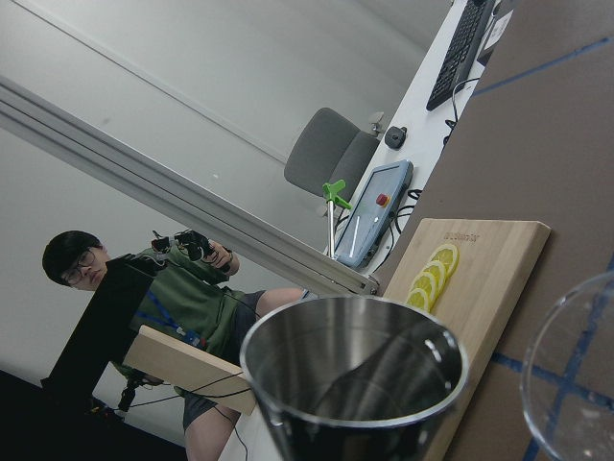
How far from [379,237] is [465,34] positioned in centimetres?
61.2

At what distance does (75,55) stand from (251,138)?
1006 millimetres

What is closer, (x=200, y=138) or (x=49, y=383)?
(x=49, y=383)

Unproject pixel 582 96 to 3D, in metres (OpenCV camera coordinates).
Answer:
(0.311, -0.154, 0.502)

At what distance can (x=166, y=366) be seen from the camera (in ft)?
4.077

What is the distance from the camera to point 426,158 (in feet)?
3.480

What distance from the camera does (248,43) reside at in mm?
2563

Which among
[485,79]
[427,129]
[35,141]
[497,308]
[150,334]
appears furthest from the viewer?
[150,334]

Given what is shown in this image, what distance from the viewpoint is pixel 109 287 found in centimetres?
119.2

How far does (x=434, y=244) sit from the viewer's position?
1.981ft

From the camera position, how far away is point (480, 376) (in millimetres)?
432

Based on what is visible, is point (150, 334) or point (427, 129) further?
point (150, 334)

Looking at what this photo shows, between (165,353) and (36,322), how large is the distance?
1.445 metres

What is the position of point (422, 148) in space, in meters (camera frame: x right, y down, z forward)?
(0.290, -0.213, 1.124)

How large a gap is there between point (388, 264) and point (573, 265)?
0.338m

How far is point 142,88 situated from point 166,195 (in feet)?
6.728

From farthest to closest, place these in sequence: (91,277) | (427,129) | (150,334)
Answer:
(91,277), (150,334), (427,129)

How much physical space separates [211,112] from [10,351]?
1.618m

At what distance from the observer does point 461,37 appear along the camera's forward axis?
119.7 cm

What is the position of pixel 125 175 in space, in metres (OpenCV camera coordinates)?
(-0.252, -0.080, 0.617)

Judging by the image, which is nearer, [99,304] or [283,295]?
[99,304]

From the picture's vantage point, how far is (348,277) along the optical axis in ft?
2.290

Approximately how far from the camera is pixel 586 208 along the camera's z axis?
0.419 m
